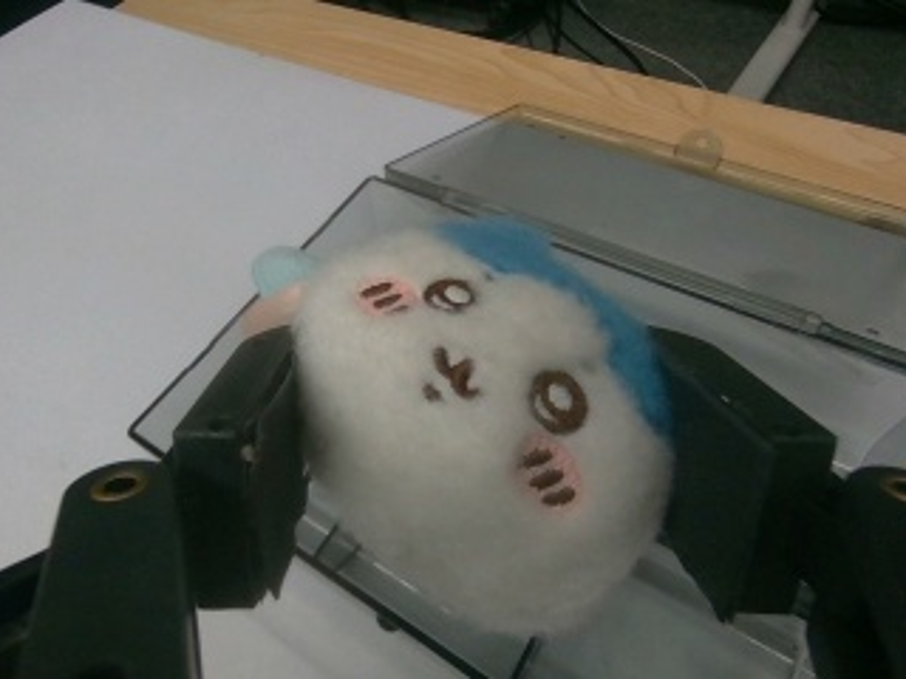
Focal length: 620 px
Vertical direction of the box @ 757,261 from the plush toy in the frame: up
With the box @ 757,261 as the reference, the plush toy lies to the left in the picture.
the plush toy is the destination; in depth from the camera, the box @ 757,261 goes closer
